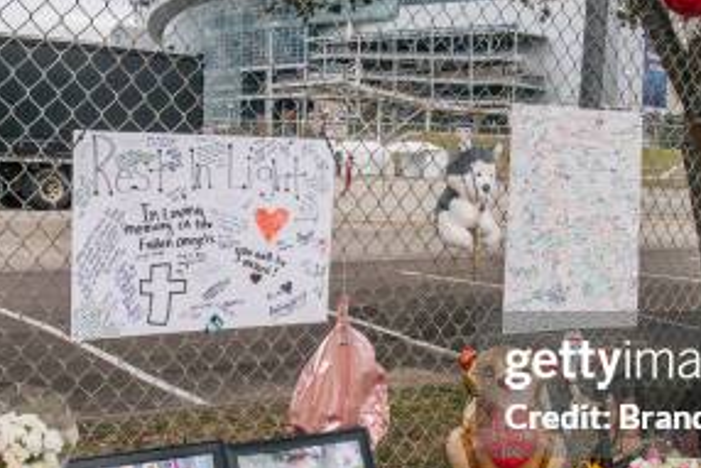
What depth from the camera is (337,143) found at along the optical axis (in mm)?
2869

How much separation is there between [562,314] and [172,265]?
132 cm

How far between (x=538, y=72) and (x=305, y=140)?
4.17 ft

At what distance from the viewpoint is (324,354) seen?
281 centimetres

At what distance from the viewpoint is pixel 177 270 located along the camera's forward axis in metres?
2.44

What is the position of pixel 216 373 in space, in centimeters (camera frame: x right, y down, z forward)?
(-85, 88, 668)

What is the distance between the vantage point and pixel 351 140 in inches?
117

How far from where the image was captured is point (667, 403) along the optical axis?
3953 millimetres

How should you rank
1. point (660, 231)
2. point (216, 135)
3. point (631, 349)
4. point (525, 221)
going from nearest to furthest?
point (216, 135) → point (525, 221) → point (631, 349) → point (660, 231)

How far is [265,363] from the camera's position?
7032mm

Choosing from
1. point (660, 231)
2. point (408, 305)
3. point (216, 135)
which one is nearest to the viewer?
point (216, 135)

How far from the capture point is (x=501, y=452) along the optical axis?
3.10 meters

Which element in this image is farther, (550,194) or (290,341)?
(290,341)

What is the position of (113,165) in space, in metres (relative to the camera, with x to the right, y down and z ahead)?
(-0.53, -0.15, 2.34)

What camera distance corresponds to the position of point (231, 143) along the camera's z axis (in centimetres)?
250

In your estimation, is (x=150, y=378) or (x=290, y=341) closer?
(x=150, y=378)

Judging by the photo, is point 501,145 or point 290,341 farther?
point 290,341

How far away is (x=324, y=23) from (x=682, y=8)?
1.51 m

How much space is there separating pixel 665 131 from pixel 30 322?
5.78 metres

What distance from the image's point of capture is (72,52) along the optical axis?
317 centimetres

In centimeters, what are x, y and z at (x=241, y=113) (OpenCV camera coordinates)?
(-30, -33, 284)

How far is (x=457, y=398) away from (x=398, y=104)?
3438 mm

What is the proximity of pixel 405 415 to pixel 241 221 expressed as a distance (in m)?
3.39
